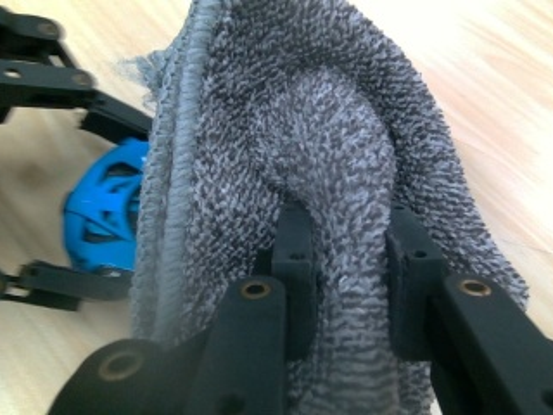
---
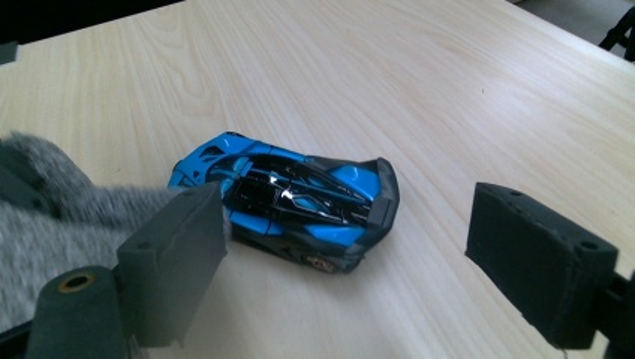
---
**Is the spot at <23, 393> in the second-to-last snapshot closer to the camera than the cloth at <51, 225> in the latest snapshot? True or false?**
false

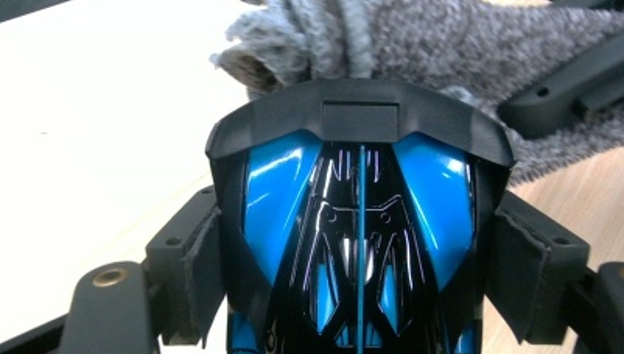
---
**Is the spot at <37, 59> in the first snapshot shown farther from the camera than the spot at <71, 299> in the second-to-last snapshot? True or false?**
true

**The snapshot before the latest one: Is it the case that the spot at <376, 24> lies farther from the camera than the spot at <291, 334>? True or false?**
true

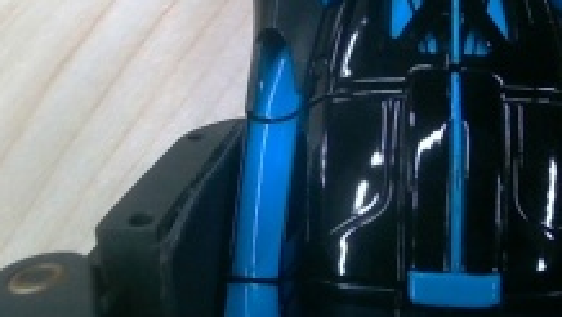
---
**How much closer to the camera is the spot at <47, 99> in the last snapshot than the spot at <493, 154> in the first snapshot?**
7.4 centimeters

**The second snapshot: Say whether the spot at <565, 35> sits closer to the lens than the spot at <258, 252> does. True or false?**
false

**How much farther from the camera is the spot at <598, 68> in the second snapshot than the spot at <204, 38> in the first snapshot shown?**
19.5 centimeters

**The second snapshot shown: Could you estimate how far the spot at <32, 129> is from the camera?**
28.8 centimeters

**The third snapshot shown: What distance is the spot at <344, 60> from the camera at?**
9.5 centimeters

